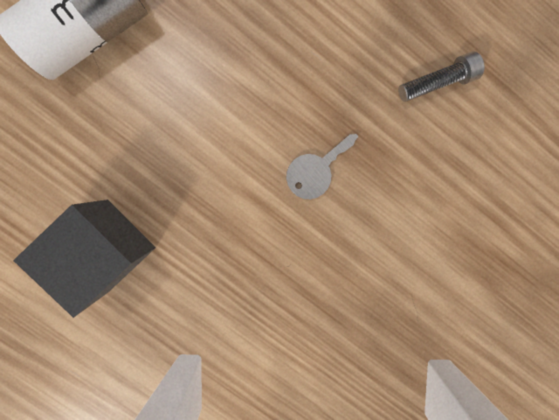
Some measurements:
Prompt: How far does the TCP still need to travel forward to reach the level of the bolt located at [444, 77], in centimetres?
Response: around 9.7cm

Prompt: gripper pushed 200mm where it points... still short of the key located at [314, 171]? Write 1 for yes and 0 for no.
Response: 0

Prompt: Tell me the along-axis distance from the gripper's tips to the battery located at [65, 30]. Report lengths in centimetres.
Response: around 6.9cm

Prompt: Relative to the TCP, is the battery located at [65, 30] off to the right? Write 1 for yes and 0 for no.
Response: 0

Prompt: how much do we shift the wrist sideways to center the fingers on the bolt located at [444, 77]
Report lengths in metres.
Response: 0.078m right

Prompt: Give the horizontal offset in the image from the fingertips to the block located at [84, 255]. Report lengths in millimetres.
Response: 103mm left

